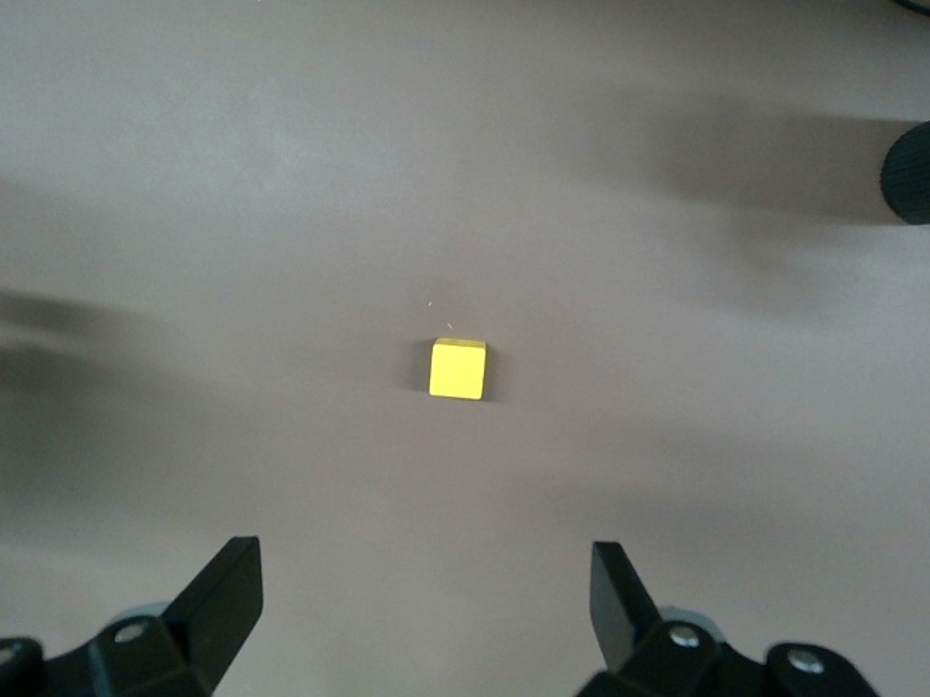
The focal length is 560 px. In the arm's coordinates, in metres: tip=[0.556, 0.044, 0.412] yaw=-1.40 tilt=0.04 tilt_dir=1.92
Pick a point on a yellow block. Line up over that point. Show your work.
Yellow block: at (457, 371)
Going straight down, the gripper lands at: (470, 365)
Error right in the picture ≈ -0.013 m
Error up in the picture ≈ -0.005 m
Picture right, in the arm's axes = (cos(yaw), sin(yaw)) = (cos(-1.40), sin(-1.40)) = (0.170, -0.985)
Picture up, in the arm's axes = (-sin(yaw), cos(yaw)) = (0.985, 0.170)
Move = error right × picture right + error up × picture up = -0.013 × (0.170, -0.985) + (-0.005) × (0.985, 0.170) = (-0.007, 0.012) m
Target = tip + move = (0.556, 0.044) + (-0.007, 0.012) = (0.549, 0.056) m
Length of the move = √((-0.007)² + 0.012²) = 0.014 m
Lined up before the move (within 0.02 m)? 0.014 < 0.02, so yes
